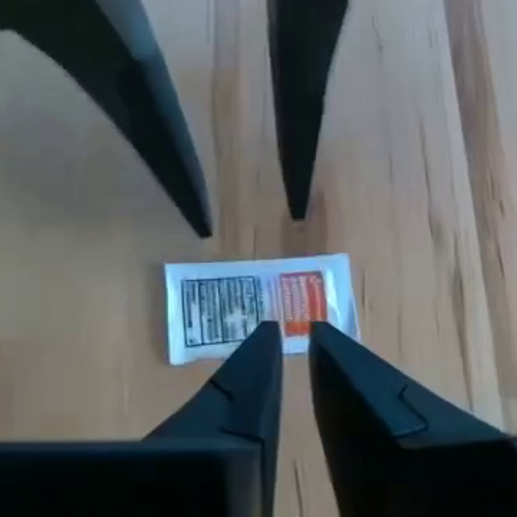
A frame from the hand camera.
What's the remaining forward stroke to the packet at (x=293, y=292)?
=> About 5.1 centimeters.
